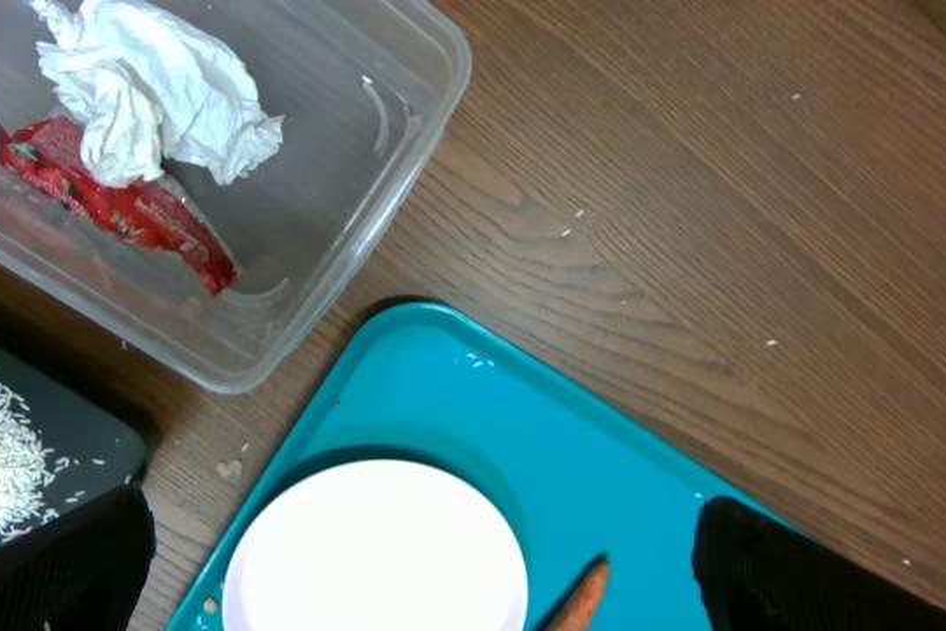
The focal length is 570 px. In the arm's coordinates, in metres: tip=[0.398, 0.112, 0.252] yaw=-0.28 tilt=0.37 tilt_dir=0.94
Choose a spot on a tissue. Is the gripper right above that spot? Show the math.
Tissue: pixel (153, 85)
Spot straight below the gripper: (368, 329)
Offset right in the picture ≈ -0.107 m
Offset up in the picture ≈ 0.127 m
Picture right, in the arm's axes = (cos(yaw), sin(yaw)) = (cos(-0.28), sin(-0.28)) = (0.961, -0.276)
Picture up, in the arm's axes = (-sin(yaw), cos(yaw)) = (0.276, 0.961)
Move = offset right * picture right + offset up * picture up = -0.107 * (0.961, -0.276) + 0.127 * (0.276, 0.961) = (-0.068, 0.152) m
Goal = tip + move = (0.398, 0.112) + (-0.068, 0.152) = (0.330, 0.264) m
Length of the move = sqrt((-0.068)^2 + 0.152^2) = 0.167 m
Lined up (within 0.02 m)? 0.167 >= 0.02, so no
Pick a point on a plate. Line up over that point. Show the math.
Plate: pixel (379, 551)
Spot straight below the gripper: (368, 329)
Offset right in the picture ≈ 0.006 m
Offset up in the picture ≈ -0.143 m
Picture right, in the arm's axes = (cos(yaw), sin(yaw)) = (cos(-0.28), sin(-0.28)) = (0.961, -0.276)
Picture up, in the arm's axes = (-sin(yaw), cos(yaw)) = (0.276, 0.961)
Move = offset right * picture right + offset up * picture up = 0.006 * (0.961, -0.276) + (-0.143) * (0.276, 0.961) = (-0.034, -0.139) m
Goal = tip + move = (0.398, 0.112) + (-0.034, -0.139) = (0.364, -0.027) m
Length of the move = sqrt((-0.034)^2 + (-0.139)^2) = 0.143 m
Lined up to begin with (within 0.02 m)? 0.143 >= 0.02, so no
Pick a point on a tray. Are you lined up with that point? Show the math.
Tray: pixel (437, 397)
Spot straight below the gripper: (368, 329)
Offset right in the picture ≈ 0.043 m
Offset up in the picture ≈ -0.044 m
Picture right, in the arm's axes = (cos(yaw), sin(yaw)) = (cos(-0.28), sin(-0.28)) = (0.961, -0.276)
Picture up, in the arm's axes = (-sin(yaw), cos(yaw)) = (0.276, 0.961)
Move = offset right * picture right + offset up * picture up = 0.043 * (0.961, -0.276) + (-0.044) * (0.276, 0.961) = (0.029, -0.054) m
Goal = tip + move = (0.398, 0.112) + (0.029, -0.054) = (0.427, 0.058) m
Length of the move = sqrt(0.029^2 + (-0.054)^2) = 0.061 m
Lined up (within 0.02 m)? 0.061 >= 0.02, so no
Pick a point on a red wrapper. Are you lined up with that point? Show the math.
Red wrapper: pixel (141, 211)
Spot straight below the gripper: (368, 329)
Offset right in the picture ≈ -0.118 m
Offset up in the picture ≈ 0.066 m
Picture right, in the arm's axes = (cos(yaw), sin(yaw)) = (cos(-0.28), sin(-0.28)) = (0.961, -0.276)
Picture up, in the arm's axes = (-sin(yaw), cos(yaw)) = (0.276, 0.961)
Move = offset right * picture right + offset up * picture up = -0.118 * (0.961, -0.276) + 0.066 * (0.276, 0.961) = (-0.095, 0.096) m
Goal = tip + move = (0.398, 0.112) + (-0.095, 0.096) = (0.303, 0.208) m
Length of the move = sqrt((-0.095)^2 + 0.096^2) = 0.135 m
Lined up (within 0.02 m)? 0.135 >= 0.02, so no
